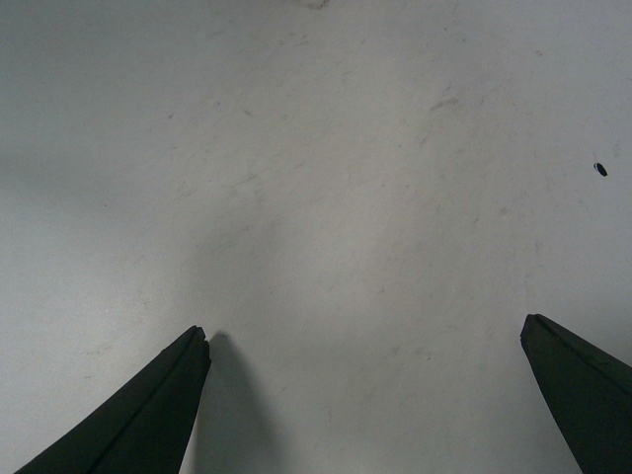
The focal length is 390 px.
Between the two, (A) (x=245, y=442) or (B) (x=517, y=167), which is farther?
(B) (x=517, y=167)

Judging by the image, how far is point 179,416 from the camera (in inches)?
3.24

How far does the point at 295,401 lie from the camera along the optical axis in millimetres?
99

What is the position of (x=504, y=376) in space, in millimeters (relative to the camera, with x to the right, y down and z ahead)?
(48, 35, 101)

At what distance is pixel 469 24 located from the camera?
0.452 ft

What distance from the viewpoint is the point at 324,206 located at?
0.376 feet

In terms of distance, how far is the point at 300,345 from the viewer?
0.340 ft

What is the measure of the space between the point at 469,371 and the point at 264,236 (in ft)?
0.215

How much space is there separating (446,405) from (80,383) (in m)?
0.093

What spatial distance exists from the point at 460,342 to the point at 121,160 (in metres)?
0.111

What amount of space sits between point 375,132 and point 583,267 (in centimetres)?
7.1

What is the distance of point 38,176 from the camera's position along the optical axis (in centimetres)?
11.8

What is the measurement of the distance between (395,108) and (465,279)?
5.9cm

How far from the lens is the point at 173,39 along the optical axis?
0.438 feet

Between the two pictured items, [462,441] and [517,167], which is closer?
[462,441]

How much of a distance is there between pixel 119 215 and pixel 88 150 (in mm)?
26

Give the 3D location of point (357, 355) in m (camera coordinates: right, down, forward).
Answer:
(0.011, 0.030, 0.103)

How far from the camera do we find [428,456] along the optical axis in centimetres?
9.6

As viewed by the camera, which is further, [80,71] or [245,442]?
[80,71]

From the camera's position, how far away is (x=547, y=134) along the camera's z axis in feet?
0.404

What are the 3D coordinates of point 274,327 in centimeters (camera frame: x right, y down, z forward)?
(-1.1, 2.3, 10.4)
